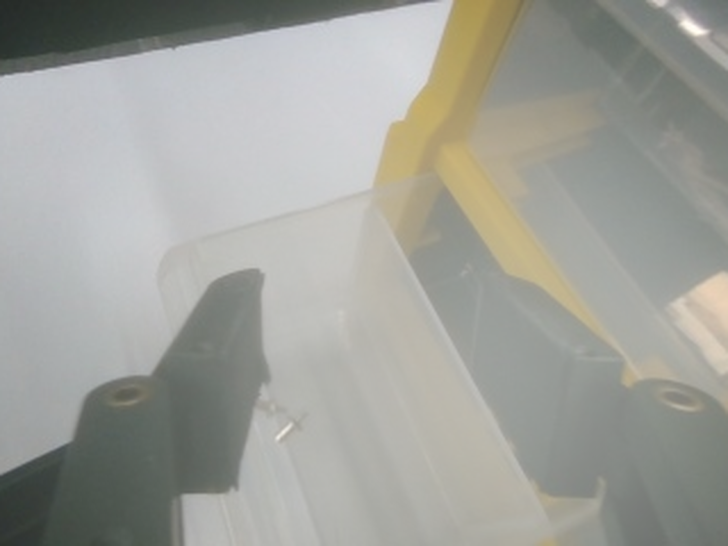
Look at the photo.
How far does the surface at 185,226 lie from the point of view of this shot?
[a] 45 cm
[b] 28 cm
b
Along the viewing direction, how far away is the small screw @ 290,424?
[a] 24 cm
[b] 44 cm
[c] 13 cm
a
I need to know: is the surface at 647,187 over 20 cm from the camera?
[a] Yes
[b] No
b
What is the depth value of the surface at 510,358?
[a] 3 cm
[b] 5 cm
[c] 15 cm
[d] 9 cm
d
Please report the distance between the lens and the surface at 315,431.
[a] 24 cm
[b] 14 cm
a
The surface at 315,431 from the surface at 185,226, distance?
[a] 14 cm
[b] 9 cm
a
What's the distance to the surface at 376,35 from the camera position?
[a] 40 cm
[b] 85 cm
a
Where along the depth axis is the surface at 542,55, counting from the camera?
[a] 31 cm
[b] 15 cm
b
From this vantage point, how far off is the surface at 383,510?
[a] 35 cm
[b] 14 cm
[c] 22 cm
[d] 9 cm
c
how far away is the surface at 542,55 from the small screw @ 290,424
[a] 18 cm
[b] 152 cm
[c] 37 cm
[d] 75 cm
a
